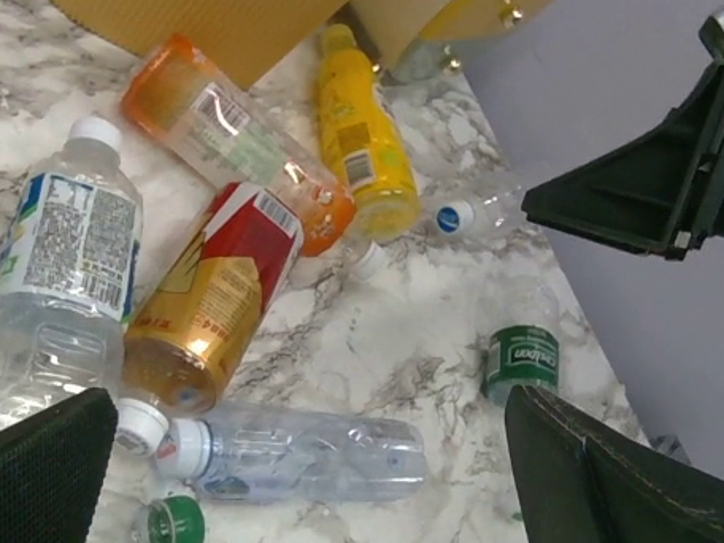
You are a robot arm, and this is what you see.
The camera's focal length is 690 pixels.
As the camera sees it, are both 'the gripper isn't left of the orange bottle seen at column 188, row 107' and 'the orange bottle seen at column 188, row 107 isn't right of the gripper' true?
Answer: yes
Which of the white-capped bottle seen at column 46, row 354 or the orange bottle seen at column 188, row 107 would come nearer the other if slid rightward in the camera's view?
Answer: the white-capped bottle
Picture a shutter sliding up over the image from the bottom. Which gets covered first: the white-capped bottle seen at column 46, row 354 or the orange bottle seen at column 188, row 107?
Answer: the white-capped bottle
